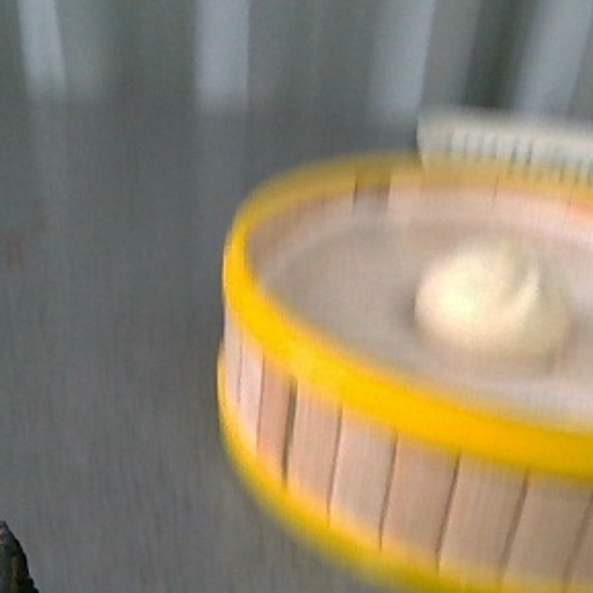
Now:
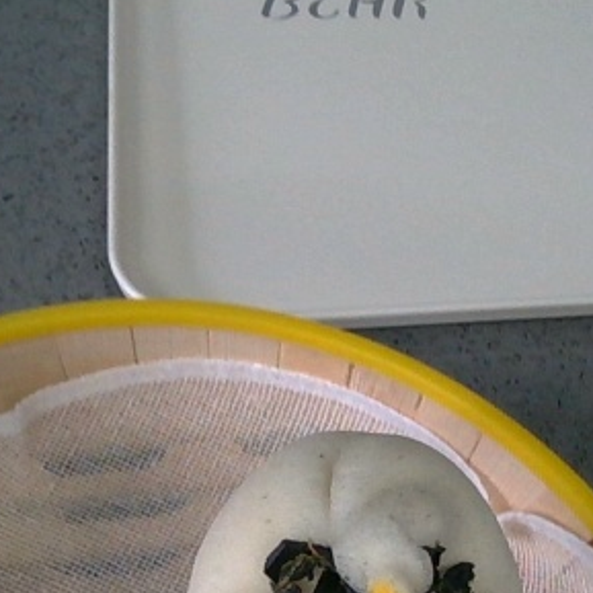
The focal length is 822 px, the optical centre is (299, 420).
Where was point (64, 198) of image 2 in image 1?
hidden
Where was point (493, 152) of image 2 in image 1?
out of view
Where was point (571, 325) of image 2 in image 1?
out of view
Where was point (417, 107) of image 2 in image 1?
out of view
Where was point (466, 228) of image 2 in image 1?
out of view
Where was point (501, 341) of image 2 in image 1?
out of view
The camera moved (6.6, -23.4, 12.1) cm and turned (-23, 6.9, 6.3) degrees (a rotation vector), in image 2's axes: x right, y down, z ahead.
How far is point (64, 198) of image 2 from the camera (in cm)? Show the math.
Match in image 1: hidden, so can't triangulate
Depth ≈ 28.9 cm
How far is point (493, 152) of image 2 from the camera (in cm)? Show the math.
Match in image 1: out of view, so can't triangulate
Depth ≈ 32.4 cm
